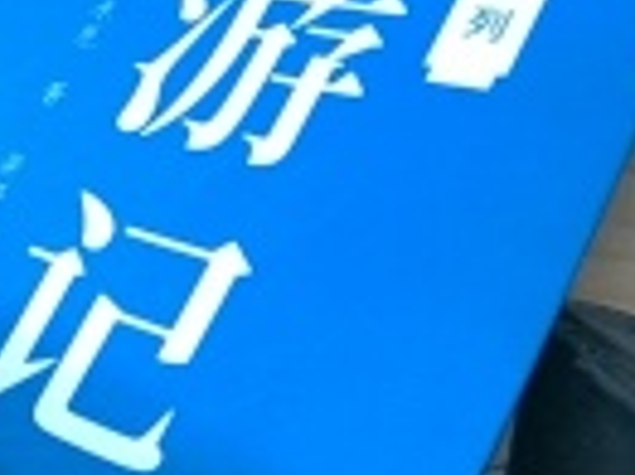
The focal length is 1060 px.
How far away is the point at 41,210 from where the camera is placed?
0.309 feet

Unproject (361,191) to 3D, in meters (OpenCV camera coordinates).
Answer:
(0.003, -0.004, 0.088)

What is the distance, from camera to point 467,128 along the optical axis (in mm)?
89

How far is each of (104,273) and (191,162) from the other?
1.2cm

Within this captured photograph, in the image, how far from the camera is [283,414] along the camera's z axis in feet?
0.272

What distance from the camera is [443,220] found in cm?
8.6

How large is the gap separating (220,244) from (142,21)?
25 millimetres

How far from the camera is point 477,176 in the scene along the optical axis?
0.087 m

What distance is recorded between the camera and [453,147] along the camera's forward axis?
0.088m

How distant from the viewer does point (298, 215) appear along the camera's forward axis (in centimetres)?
8.8

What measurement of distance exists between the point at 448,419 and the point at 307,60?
3.3 cm

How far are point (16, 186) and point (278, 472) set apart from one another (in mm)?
37

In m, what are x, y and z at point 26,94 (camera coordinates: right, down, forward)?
(-0.028, -0.014, 0.100)

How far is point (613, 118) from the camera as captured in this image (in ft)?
0.287

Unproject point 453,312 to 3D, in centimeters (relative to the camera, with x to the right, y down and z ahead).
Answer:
(1.0, 0.6, 8.3)

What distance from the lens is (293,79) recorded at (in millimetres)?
94
